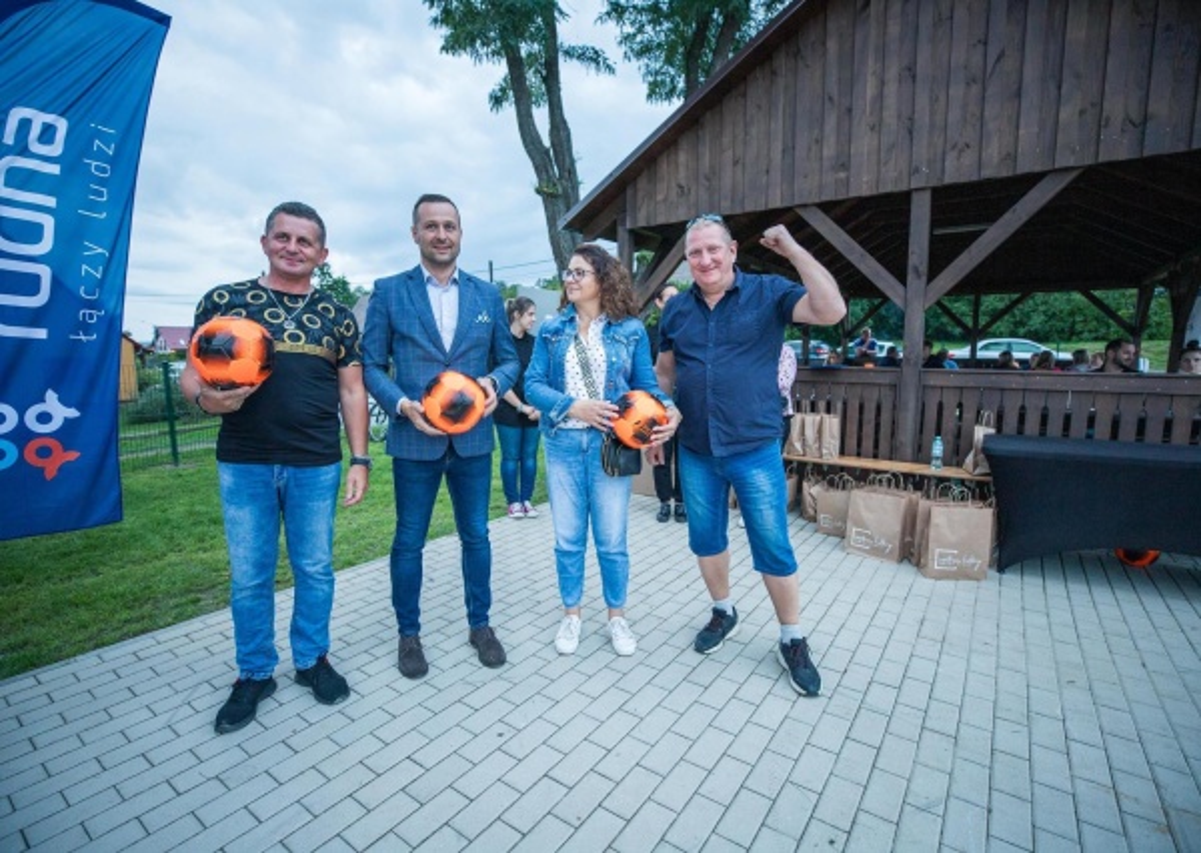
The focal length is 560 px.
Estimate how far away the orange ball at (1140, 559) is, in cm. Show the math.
Opposite edges: (1114, 552), (1160, 554)
Physical size ≈ 36.3 cm
Size in pixels = sqrt((1160 - 1114)^2 + (554 - 552)^2) = 46 px
Distance from the camera = focal length * physical size / size in pixels = 560 * 36.3 / 46 = 441.9 cm
